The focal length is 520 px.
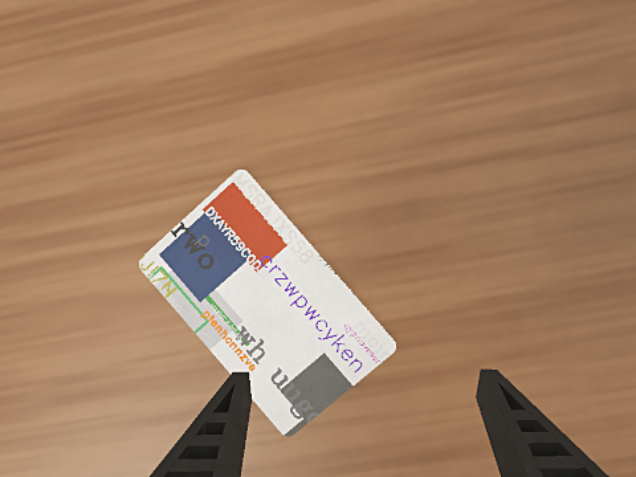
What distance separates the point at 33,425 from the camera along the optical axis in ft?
0.66

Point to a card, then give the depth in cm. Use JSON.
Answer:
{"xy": [266, 302], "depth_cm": 18.8}

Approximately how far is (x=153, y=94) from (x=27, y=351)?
0.11 m

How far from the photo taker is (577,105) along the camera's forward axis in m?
0.17

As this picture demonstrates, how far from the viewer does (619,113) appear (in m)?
0.17

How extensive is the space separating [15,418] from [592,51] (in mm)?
249

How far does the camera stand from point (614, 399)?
0.18m

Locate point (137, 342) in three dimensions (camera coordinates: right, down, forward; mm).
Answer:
(-68, 39, 195)

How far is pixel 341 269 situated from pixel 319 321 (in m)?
0.02

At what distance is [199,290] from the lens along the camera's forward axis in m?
0.19

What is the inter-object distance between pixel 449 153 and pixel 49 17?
0.504 ft

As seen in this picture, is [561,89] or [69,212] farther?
[69,212]

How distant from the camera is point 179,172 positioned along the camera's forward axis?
19.0cm

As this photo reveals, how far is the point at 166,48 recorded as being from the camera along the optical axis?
188mm

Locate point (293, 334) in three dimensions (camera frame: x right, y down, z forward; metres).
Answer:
(-0.009, 0.035, 0.188)

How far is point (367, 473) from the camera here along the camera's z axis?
18.9cm
